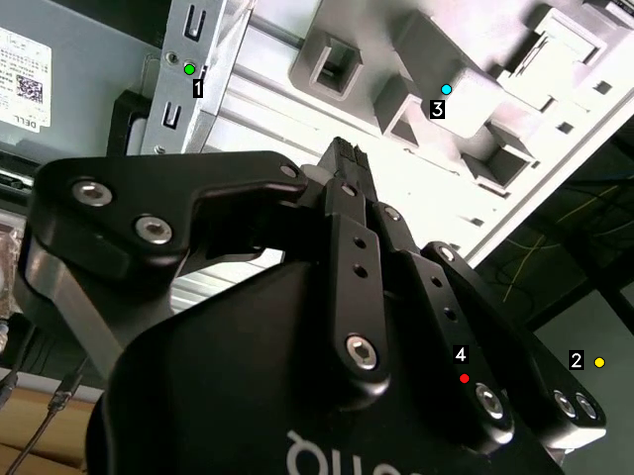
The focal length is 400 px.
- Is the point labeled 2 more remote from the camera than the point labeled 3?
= Yes.
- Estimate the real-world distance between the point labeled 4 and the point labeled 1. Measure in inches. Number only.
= 5.5
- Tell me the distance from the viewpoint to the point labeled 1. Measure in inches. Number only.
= 5.8
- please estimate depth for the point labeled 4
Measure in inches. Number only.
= 3.0
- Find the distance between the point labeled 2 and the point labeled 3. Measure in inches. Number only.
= 70.5
